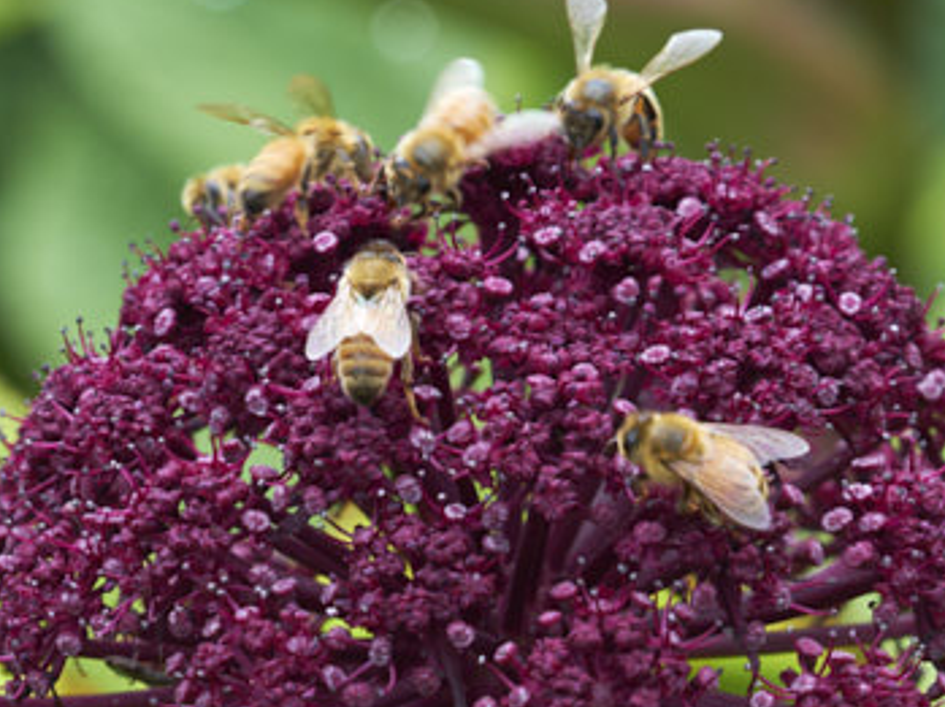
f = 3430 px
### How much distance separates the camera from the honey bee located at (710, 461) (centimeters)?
27.3 cm.

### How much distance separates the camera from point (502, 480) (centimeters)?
28.1 cm.

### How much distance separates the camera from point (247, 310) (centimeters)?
29.6 cm.

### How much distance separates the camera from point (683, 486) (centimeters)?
27.5 cm.

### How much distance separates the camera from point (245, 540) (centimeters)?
28.2 cm.

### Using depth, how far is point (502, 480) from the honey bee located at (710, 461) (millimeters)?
19 mm.

